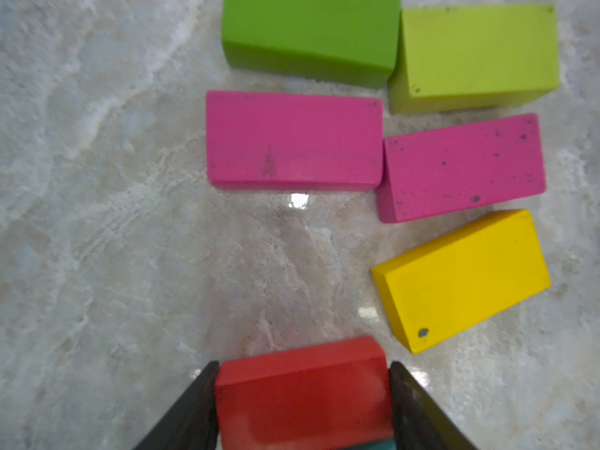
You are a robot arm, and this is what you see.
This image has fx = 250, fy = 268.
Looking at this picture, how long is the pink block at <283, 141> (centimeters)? 5.9 centimeters
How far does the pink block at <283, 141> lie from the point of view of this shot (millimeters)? 84 millimeters
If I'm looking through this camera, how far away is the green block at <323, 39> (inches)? 3.3 inches
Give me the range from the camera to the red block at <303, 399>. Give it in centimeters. 8.6 centimeters
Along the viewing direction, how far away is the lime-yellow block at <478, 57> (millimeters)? 90 millimeters
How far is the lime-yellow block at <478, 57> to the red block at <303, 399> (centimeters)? 12.8 centimeters
